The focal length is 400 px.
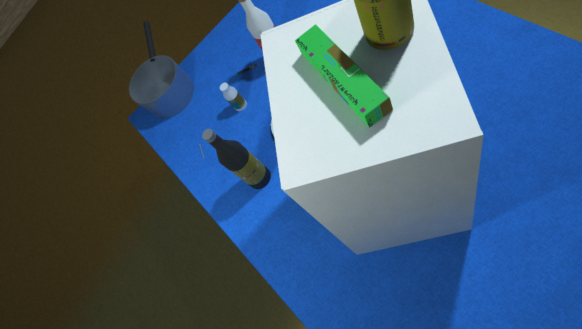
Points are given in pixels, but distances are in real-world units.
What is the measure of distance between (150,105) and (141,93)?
13.9 centimetres

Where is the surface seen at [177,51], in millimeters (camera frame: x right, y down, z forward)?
(-727, -722, 2560)

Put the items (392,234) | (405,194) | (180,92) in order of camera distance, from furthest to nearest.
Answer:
(180,92), (392,234), (405,194)

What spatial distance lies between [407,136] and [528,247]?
0.556 metres

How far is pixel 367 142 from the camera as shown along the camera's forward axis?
1.896 ft

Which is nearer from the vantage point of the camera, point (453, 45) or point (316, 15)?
point (316, 15)

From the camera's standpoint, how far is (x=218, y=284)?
1.829 m

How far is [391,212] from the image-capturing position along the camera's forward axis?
0.759 m

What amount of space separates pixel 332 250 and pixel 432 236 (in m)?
0.256

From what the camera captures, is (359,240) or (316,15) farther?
(359,240)

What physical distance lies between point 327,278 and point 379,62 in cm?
61.8

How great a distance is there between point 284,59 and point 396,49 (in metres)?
0.190

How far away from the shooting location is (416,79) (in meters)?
0.589

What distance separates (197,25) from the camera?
2.589 m

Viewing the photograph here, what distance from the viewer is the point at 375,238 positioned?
0.918 meters

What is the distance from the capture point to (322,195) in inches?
24.97

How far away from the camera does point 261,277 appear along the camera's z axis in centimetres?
176.6

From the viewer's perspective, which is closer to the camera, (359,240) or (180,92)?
(359,240)

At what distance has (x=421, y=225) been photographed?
2.843ft

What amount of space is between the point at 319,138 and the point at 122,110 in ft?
7.358

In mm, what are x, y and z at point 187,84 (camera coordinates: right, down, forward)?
(-374, -288, 1441)

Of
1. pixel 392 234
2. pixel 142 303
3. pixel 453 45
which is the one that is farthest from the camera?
pixel 142 303

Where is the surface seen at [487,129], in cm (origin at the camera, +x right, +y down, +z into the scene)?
(51.0, -9.0, 103.8)
